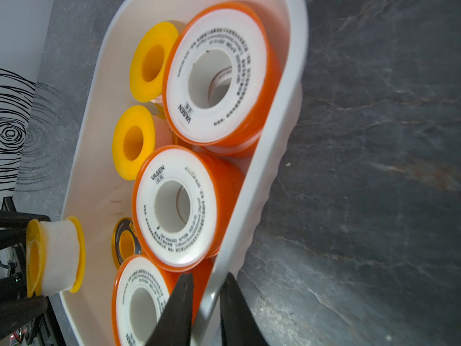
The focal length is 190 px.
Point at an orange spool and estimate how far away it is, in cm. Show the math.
Pixel: (187, 184)
Edges: (159, 265), (199, 153)
Size in the image = sqrt((199 - 159)**2 + (265 - 153)**2) = 119 px
True size ~ 7.1 cm
Depth = focal length * true size / size in the image = 190 * 7.1 / 119 = 11.3 cm
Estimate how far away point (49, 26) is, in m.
0.456
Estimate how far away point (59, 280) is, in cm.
13.7
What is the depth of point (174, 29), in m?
0.139
